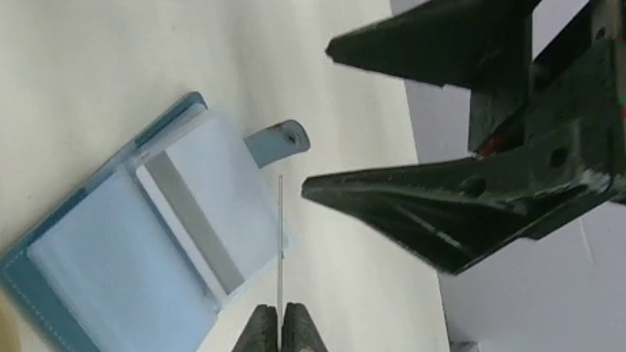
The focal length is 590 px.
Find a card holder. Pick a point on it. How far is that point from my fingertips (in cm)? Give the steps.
Where the fingertips would meet: pixel (281, 318), depth ≈ 14.9 cm
Card holder: pixel (139, 271), depth ≈ 27.7 cm
Forward = object depth − fingertip depth = 27.7 − 14.9 = 12.8 cm
Right of the fingertips ≈ -6.9 cm
Down from the fingertips ≈ -0.6 cm
Distance = √(forward² + right² + down²) = √(12.8² + (-6.9)² + (-0.6)²) = 14.6 cm
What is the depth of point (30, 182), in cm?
24.7
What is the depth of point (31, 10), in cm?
25.6
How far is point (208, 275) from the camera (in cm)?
31.3
